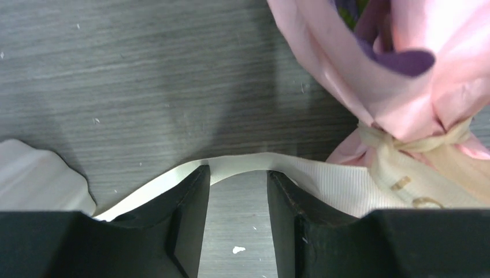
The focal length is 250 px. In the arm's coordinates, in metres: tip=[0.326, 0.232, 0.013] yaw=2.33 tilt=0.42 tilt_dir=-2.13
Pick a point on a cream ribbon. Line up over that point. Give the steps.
Cream ribbon: pixel (453, 186)
Spot straight below the gripper: (237, 170)
Gap right in the image ~ 0.078 m
Gap up in the image ~ 0.035 m, after correcting for the viewing angle (in raw pixels, the point is below the landing spot)
Image right, in the arm's axes = (cos(yaw), sin(yaw)) = (cos(2.33), sin(2.33)) = (-0.688, 0.725)
Image up, in the arm's axes = (-sin(yaw), cos(yaw)) = (-0.725, -0.688)
Move = gap right * image right + gap up * image up = 0.078 * (-0.688, 0.725) + 0.035 * (-0.725, -0.688) = (-0.079, 0.032) m
Goal = tip + move = (0.326, 0.232) + (-0.079, 0.032) = (0.247, 0.264) m
Length of the move = sqrt((-0.079)**2 + 0.032**2) = 0.085 m
Lined up to begin with (within 0.02 m)? 0.085 >= 0.02, so no
